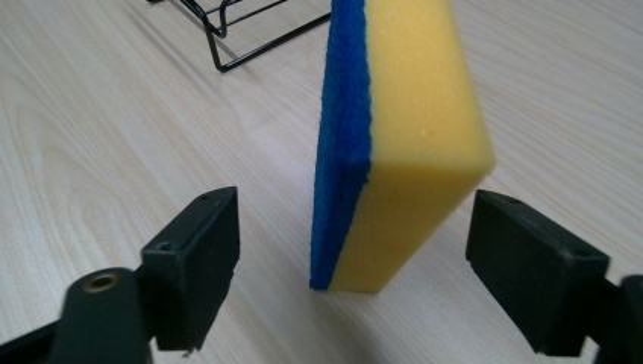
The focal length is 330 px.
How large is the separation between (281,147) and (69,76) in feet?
0.52

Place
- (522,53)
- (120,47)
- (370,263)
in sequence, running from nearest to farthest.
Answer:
(370,263) → (120,47) → (522,53)

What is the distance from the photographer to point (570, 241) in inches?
2.72

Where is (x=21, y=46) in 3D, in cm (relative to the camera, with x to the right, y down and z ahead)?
(-21.7, -9.8, 23.8)

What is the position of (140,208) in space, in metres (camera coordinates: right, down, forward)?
(-0.098, 0.015, 0.177)

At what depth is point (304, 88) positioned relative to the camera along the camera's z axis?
0.23 meters

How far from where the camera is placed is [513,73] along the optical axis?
0.25m

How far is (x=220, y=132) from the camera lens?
20.6 cm

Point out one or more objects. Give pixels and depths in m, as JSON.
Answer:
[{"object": "sponge", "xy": [398, 143], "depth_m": 0.065}]

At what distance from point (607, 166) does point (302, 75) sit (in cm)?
20.9

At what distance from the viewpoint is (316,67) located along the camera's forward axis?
0.24 meters

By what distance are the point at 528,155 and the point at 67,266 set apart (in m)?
0.27

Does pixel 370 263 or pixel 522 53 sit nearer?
pixel 370 263

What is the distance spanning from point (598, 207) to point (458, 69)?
0.595 ft

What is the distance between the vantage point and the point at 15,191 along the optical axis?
17.9 centimetres

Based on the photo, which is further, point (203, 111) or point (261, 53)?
point (261, 53)

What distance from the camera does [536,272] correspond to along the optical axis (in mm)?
72

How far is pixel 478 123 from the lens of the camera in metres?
0.07
